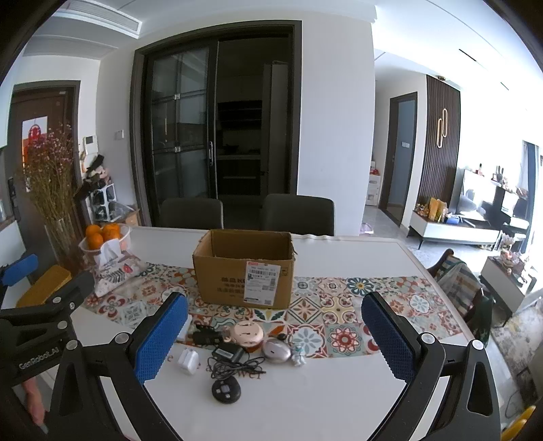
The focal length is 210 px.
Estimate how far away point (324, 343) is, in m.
0.42
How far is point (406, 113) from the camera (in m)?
2.62
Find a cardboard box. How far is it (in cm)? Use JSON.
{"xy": [227, 250], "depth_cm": 60.9}
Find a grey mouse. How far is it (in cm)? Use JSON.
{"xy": [276, 351], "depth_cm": 37.7}
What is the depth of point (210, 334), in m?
0.41
